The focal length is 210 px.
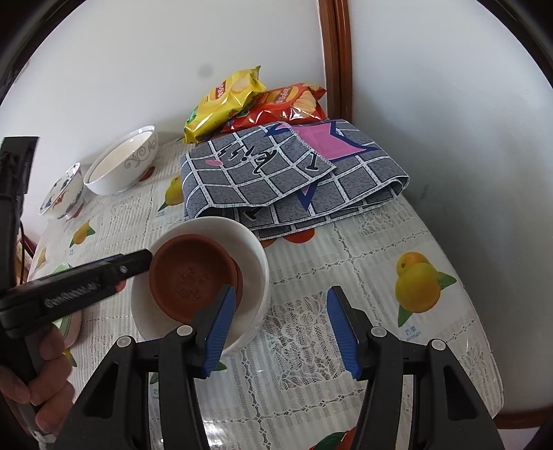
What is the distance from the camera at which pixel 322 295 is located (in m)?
0.19

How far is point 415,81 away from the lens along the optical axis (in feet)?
0.78

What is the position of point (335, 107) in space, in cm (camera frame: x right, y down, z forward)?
(14.4, -34.1, 48.2)

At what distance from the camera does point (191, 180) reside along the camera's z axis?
0.23 m

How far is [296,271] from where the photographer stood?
0.671 ft

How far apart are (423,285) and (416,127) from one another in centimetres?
29.3

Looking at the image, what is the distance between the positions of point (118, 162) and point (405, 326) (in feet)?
2.02

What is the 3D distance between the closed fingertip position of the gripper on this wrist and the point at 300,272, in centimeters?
7.6

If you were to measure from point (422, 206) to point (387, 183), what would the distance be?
23.2cm

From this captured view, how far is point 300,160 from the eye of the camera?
256 mm

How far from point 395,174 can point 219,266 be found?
19.5cm

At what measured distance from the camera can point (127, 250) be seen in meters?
0.25

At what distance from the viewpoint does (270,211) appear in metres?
0.23

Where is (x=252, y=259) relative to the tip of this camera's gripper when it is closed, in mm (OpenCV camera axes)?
(-24, -18, 35)

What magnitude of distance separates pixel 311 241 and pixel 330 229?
2.6 centimetres

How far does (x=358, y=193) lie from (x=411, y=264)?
9.3cm

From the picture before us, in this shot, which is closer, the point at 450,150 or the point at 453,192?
the point at 450,150

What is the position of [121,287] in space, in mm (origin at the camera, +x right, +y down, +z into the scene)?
(-207, 67, 213)

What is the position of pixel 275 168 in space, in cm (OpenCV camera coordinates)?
(-0.7, -8.4, 25.8)

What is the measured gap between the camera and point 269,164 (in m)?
0.26

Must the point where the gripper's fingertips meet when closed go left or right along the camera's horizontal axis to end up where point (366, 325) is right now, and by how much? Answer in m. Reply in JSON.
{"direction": "right", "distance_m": 0.035}

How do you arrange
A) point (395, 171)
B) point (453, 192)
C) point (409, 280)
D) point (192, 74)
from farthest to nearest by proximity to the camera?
1. point (192, 74)
2. point (453, 192)
3. point (395, 171)
4. point (409, 280)

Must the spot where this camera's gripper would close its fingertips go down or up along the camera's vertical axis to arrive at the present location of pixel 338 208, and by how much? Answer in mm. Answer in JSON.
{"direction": "up", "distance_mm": 64}

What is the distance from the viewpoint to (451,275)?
0.17 meters

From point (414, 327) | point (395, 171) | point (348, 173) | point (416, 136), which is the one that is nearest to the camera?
point (414, 327)

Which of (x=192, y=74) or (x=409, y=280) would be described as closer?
(x=409, y=280)
